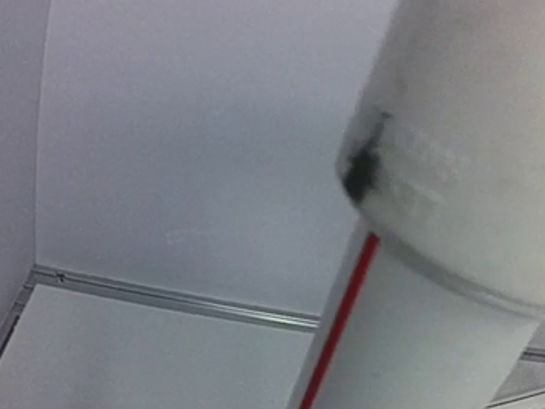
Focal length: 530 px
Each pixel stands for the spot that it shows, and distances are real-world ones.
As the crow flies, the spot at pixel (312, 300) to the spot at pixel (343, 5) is 33.8 centimetres.
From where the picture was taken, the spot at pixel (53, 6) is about 45.3 centimetres away.
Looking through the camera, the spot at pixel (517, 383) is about 57.8 centimetres away.
